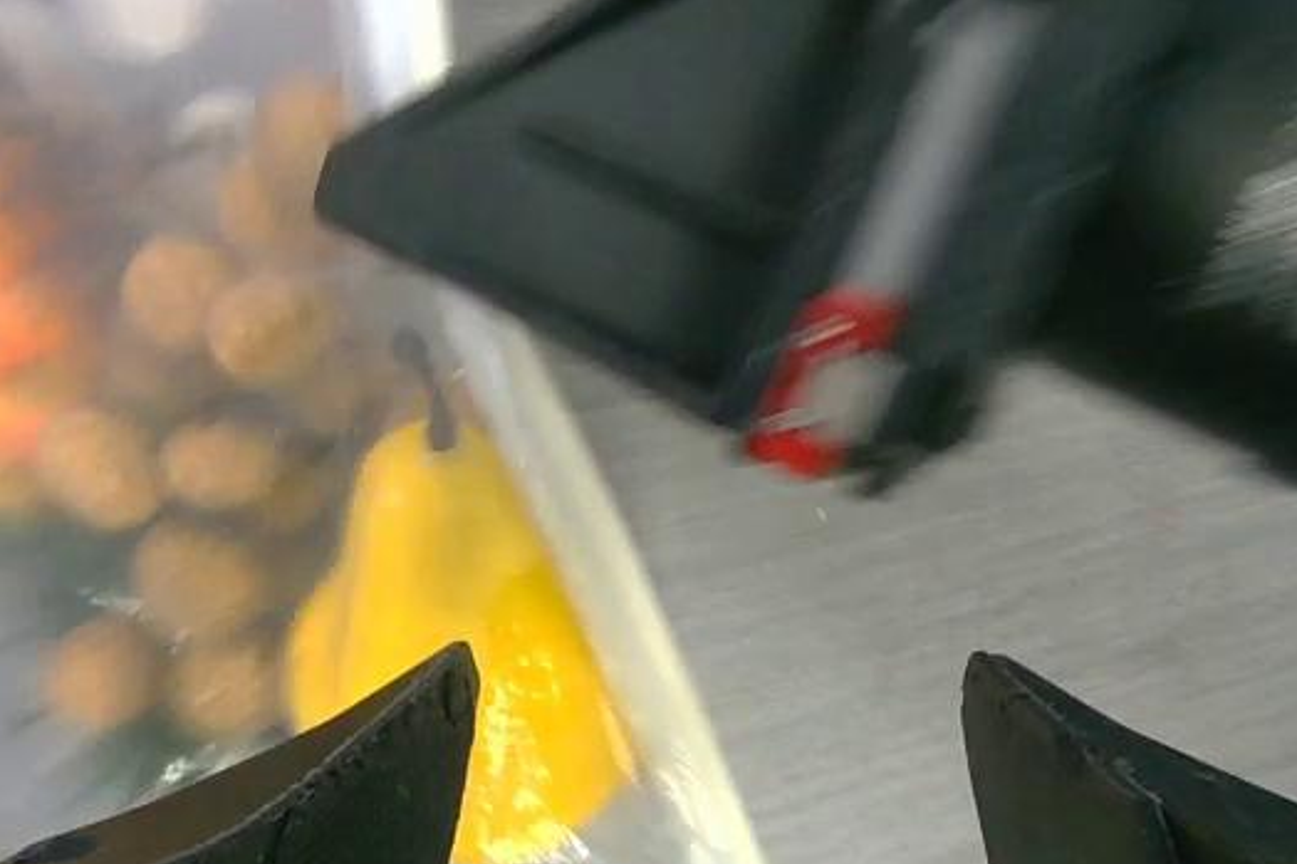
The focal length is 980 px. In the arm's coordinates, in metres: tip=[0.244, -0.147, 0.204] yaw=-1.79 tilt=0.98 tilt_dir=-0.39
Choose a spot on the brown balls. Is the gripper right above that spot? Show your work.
Brown balls: pixel (181, 449)
Where the gripper would land: (602, 648)
Gap right in the picture ≈ -0.133 m
Gap up in the picture ≈ 0.063 m
Picture right, in the arm's axes = (cos(yaw), sin(yaw)) = (cos(-1.79), sin(-1.79)) = (-0.217, -0.976)
Picture up, in the arm's axes = (-sin(yaw), cos(yaw)) = (0.976, -0.217)
Move = gap right × picture right + gap up × picture up = -0.133 × (-0.217, -0.976) + 0.063 × (0.976, -0.217) = (0.090, 0.116) m
Goal = tip + move = (0.244, -0.147) + (0.090, 0.116) = (0.334, -0.031) m
Length of the move = √(0.090² + 0.116²) = 0.147 m
Lined up (within 0.02 m)? 0.147 ≥ 0.02, so no
